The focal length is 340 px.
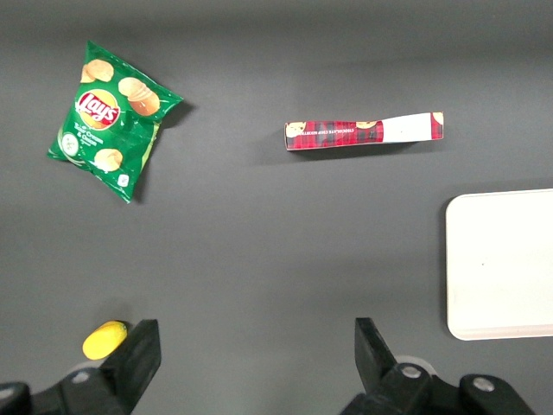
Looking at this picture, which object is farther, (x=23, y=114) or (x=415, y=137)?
(x=23, y=114)

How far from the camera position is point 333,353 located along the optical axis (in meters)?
0.615

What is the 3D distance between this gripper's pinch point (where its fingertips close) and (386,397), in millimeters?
86

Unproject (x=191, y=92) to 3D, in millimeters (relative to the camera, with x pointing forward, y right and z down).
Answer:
(558, -146, -199)

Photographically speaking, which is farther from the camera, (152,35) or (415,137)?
(152,35)

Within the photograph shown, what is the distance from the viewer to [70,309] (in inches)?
23.83

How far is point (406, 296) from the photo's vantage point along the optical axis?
60.6 centimetres

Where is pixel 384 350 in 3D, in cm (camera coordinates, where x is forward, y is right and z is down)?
(11.7, 3.7, 4.9)

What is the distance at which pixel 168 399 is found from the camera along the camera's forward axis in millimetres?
630

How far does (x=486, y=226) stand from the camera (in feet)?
1.943

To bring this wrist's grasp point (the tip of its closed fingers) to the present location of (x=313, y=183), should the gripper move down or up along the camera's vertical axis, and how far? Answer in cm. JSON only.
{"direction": "up", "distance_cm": 10.1}

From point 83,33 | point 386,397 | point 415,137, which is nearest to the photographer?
point 386,397

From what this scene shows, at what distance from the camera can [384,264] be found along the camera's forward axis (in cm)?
60.2

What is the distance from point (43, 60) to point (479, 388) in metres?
0.704

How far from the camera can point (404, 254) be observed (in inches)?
23.59

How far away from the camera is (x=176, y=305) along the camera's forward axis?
0.604 meters

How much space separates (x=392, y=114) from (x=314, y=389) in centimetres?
51.6

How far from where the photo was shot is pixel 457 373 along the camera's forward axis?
619 mm

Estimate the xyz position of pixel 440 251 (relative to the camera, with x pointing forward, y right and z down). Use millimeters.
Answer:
(596, 288, 70)

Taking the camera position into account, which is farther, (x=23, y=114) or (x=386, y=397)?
(x=23, y=114)

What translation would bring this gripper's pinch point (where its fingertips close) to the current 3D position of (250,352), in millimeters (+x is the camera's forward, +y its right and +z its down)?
(451, -41, 206)

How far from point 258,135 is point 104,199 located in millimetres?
289

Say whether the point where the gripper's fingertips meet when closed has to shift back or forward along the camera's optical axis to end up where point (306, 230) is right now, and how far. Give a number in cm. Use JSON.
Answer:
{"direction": "forward", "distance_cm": 42.5}

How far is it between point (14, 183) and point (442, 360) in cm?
82.6

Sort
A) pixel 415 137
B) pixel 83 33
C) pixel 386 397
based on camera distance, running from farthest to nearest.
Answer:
pixel 83 33, pixel 415 137, pixel 386 397

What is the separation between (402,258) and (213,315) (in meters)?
0.354

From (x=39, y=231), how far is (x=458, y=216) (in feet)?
2.421
